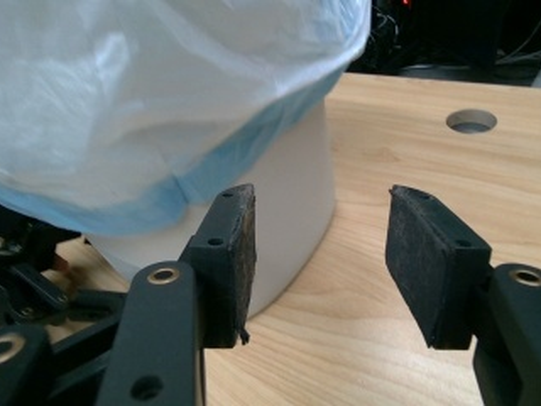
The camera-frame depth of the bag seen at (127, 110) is 13 centimetres.
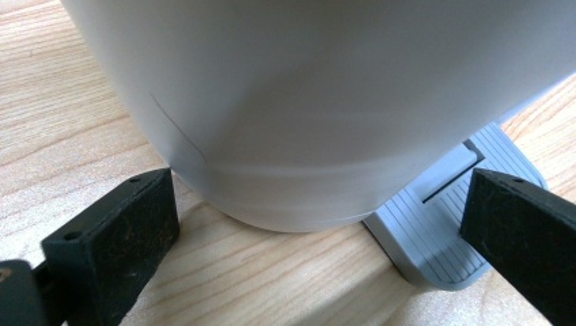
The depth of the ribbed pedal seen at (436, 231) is 8 centimetres.
